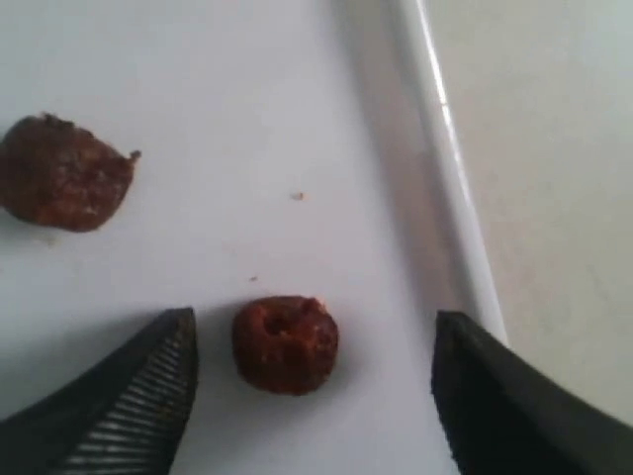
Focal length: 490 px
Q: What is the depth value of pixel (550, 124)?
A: 13.9 cm
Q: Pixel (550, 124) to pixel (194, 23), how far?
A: 10.0 cm
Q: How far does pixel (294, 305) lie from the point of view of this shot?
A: 12.1 cm
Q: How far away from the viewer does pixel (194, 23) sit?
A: 11.5 cm
